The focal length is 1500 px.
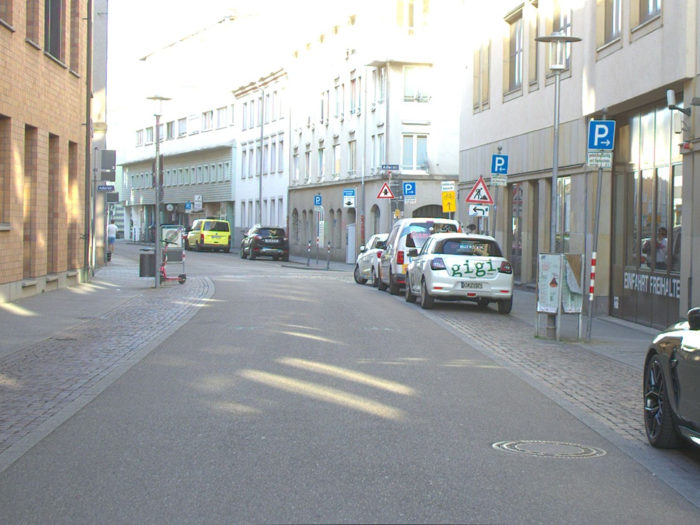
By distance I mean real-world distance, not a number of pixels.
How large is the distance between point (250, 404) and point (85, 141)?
2654 cm

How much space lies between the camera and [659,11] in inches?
1029

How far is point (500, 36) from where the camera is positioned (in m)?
42.7

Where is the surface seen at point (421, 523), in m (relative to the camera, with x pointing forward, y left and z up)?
(7.42, -0.35, -1.28)

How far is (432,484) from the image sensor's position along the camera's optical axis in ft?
28.2

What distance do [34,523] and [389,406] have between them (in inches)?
191

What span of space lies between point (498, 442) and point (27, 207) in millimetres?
20111

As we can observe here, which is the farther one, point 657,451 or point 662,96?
point 662,96

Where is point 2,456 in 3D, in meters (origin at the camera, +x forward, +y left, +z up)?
(9.66, 2.23, -1.24)

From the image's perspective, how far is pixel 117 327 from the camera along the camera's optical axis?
21830 millimetres

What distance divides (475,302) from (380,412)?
59.5ft

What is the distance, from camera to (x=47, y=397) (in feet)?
42.2

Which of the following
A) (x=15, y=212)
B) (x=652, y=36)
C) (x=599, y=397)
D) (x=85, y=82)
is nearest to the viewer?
(x=599, y=397)

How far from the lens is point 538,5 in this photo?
122 feet

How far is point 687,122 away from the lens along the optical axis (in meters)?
22.8

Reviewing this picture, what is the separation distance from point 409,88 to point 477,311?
1264 inches

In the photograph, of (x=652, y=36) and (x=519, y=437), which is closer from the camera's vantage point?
(x=519, y=437)

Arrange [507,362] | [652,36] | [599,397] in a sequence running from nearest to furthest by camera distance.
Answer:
[599,397] < [507,362] < [652,36]

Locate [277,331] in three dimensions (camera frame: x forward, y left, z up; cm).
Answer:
(2032, 98, -93)

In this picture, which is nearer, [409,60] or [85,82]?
[85,82]

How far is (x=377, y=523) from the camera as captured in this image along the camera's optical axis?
24.4ft

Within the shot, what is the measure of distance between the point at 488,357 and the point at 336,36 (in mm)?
55269

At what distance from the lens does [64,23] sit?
34549 mm
